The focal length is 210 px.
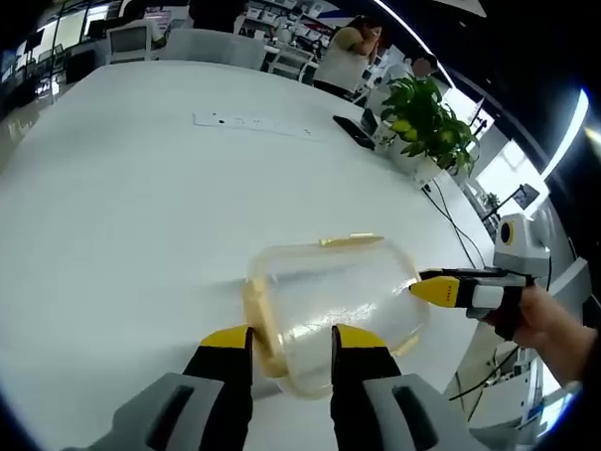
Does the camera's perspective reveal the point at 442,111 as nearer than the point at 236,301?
No

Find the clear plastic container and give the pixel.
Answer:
(326, 298)

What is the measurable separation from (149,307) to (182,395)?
0.425 feet

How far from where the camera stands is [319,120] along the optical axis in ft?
1.848

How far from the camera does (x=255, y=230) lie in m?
0.234

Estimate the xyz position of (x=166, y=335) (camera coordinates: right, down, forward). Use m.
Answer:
(-0.109, 0.089, 0.128)

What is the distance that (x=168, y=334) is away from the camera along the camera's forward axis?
13.0 centimetres

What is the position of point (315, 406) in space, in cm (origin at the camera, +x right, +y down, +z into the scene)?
(1.6, 16.8, 14.1)

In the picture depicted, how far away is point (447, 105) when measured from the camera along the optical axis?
0.460 m

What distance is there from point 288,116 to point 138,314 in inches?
20.14

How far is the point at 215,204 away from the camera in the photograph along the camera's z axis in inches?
9.04

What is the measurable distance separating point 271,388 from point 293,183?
271mm

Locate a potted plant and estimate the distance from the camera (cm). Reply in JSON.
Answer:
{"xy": [422, 120], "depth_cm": 48.8}

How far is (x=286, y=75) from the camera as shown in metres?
2.363

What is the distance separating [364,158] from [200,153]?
1.367ft

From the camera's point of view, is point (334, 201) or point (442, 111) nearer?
point (334, 201)

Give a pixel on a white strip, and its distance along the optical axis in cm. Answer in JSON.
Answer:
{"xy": [252, 123], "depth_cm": 38.2}

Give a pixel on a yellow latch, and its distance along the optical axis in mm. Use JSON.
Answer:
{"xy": [259, 328], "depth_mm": 115}

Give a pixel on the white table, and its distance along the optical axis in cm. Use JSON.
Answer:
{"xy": [129, 185], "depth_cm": 18.6}

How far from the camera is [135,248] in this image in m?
0.155

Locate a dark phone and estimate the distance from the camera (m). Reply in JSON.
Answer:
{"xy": [356, 133], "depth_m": 0.610}

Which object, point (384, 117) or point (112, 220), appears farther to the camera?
point (384, 117)

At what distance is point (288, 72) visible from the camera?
7.618 feet
